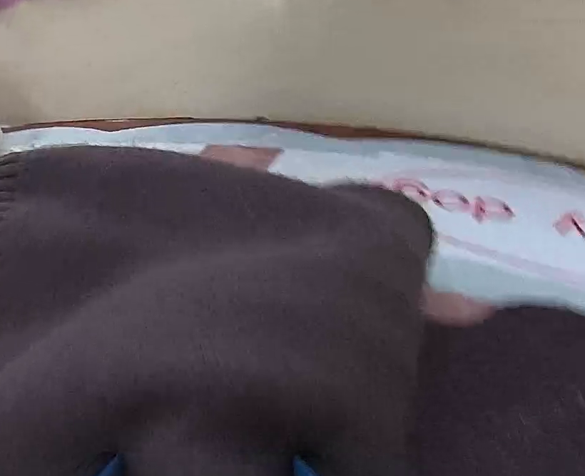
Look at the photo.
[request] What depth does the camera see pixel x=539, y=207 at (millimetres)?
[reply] That's 338 mm.
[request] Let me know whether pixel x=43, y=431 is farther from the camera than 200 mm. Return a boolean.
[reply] False
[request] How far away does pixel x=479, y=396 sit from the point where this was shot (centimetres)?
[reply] Maybe 21.6 cm.
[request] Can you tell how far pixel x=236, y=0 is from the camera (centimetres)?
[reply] That's 41.7 cm.
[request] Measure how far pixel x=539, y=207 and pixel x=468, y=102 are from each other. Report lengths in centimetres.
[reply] ~10.4 cm
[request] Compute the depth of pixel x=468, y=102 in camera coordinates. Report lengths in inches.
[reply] About 15.6 in from the camera.
